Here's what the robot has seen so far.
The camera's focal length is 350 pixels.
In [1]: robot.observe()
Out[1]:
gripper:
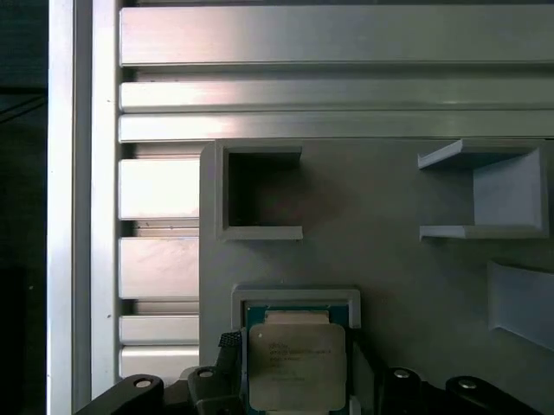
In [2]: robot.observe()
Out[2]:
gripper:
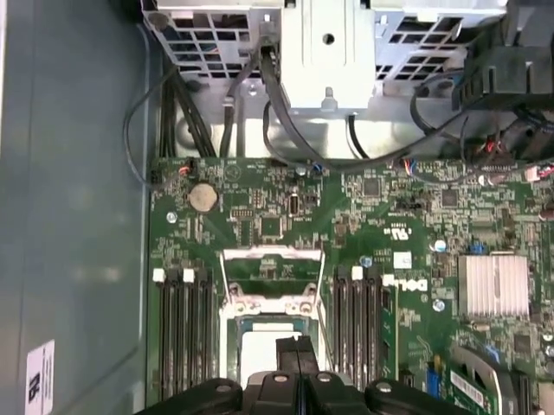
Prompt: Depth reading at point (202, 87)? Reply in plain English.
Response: Point (202, 87) appears at a camera distance of 27.2cm.

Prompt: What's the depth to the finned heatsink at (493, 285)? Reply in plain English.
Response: The finned heatsink at (493, 285) has a depth from the camera of 24.0cm.

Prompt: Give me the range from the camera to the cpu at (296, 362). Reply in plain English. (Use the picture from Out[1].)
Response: The depth of the cpu at (296, 362) is 15.0cm.

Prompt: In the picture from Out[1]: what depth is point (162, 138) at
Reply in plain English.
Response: Seen from the camera, point (162, 138) lies at a depth of 17.7cm.

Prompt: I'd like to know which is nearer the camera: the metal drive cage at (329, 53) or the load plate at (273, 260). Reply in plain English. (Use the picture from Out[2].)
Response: Of the metal drive cage at (329, 53) and the load plate at (273, 260), the shallower in depth is the metal drive cage.

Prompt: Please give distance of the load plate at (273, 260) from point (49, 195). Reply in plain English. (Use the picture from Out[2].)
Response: Measured in 3D, the distance from the load plate at (273, 260) to point (49, 195) is 14.7cm.

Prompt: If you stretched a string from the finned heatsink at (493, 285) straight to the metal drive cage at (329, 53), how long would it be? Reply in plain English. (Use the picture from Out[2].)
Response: The distance of the finned heatsink at (493, 285) from the metal drive cage at (329, 53) is about 19.6cm.

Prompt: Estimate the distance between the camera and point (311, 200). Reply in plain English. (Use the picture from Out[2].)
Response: The photo places point (311, 200) at a depth of 25.0cm.

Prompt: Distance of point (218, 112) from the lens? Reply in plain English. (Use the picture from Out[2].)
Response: Relative to the camera, point (218, 112) sits at a depth of 27.2cm.

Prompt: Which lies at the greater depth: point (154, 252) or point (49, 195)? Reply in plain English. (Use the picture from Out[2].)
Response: Of the pair point (154, 252) and point (49, 195), the one farther out is point (154, 252).

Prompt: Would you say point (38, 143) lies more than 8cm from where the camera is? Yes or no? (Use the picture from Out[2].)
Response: Yes

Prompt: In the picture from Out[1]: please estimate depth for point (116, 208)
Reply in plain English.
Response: In camera coordinates, point (116, 208) has a depth of 17.6cm.

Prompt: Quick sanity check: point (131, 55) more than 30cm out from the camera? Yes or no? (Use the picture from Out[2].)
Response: No

